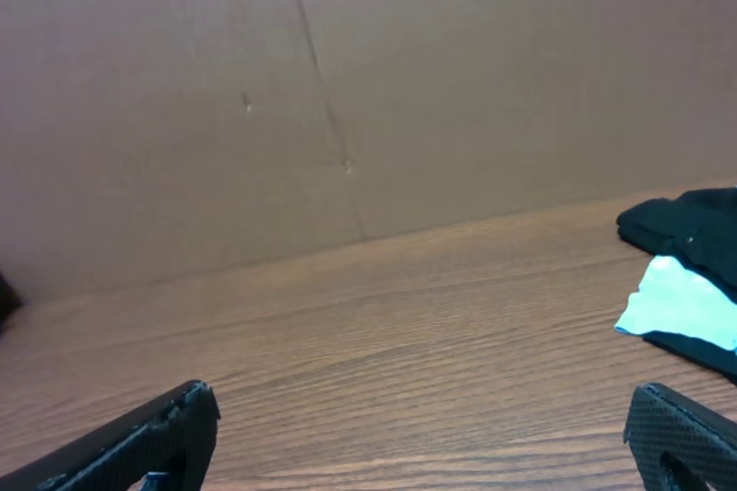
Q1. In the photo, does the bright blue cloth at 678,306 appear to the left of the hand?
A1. No.

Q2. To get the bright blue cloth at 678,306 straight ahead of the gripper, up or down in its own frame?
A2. Down.

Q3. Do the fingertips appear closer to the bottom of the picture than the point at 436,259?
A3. Yes.

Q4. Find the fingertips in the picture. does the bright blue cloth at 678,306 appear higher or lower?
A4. Higher.

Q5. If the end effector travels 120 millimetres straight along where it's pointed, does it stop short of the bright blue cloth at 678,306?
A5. Yes.

